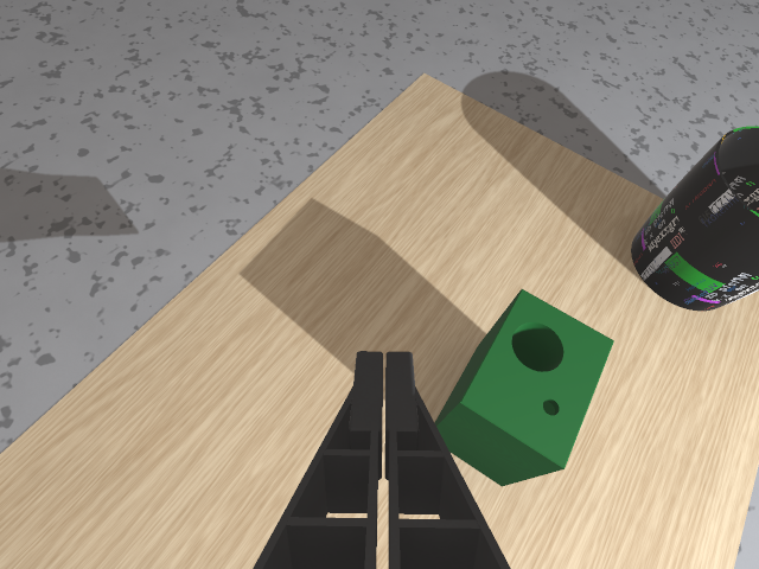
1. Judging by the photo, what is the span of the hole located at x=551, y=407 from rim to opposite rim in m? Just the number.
0.007
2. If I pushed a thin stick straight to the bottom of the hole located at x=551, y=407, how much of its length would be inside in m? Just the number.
0.004
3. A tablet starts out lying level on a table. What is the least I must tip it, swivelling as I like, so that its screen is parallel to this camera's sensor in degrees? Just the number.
29
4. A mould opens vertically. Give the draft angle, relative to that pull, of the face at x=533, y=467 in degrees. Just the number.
0
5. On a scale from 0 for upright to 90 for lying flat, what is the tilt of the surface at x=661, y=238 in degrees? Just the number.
4
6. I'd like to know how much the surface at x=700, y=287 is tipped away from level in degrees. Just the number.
86
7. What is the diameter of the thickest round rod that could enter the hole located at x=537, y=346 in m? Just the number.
0.022
